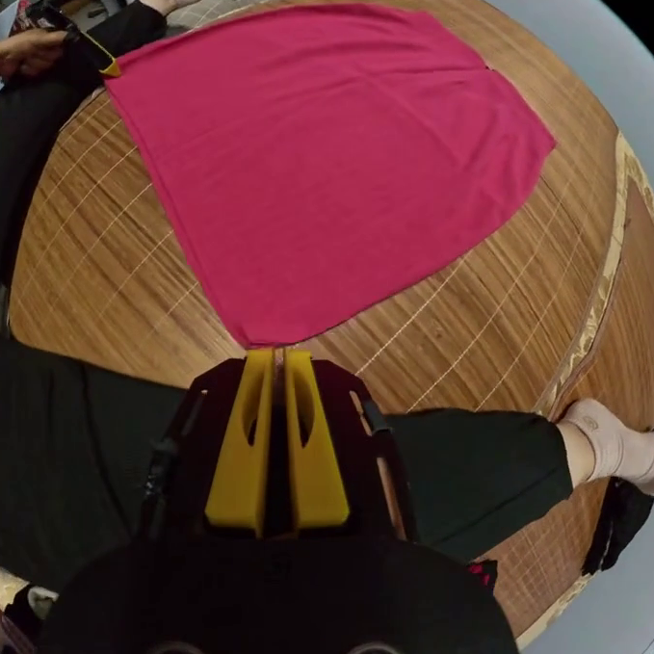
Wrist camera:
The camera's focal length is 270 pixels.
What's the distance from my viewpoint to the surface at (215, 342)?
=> 12.1 in
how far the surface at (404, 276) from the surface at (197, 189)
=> 11.3 in
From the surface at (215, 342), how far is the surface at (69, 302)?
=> 9.9 in
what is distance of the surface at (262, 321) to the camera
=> 12.3 in
